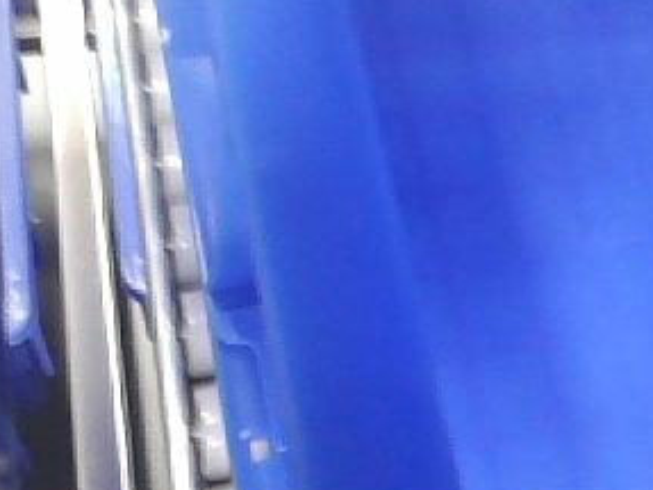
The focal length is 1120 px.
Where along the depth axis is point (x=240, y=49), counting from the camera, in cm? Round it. 13
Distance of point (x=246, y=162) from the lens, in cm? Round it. 12
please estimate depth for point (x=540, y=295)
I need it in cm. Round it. 28
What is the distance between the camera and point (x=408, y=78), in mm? 302
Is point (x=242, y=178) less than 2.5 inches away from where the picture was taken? No.
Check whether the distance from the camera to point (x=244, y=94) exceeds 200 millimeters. No.
